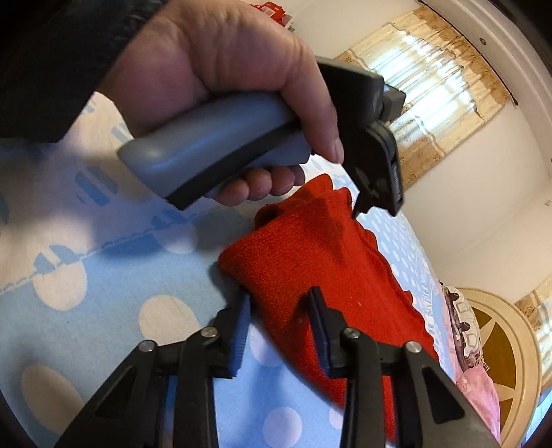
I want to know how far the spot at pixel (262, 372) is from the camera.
About 102 millimeters.
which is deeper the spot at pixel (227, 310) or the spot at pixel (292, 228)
The spot at pixel (292, 228).
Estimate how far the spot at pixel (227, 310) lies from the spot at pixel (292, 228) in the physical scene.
About 73 millimeters.
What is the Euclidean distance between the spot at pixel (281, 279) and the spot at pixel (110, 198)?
About 110 millimeters.
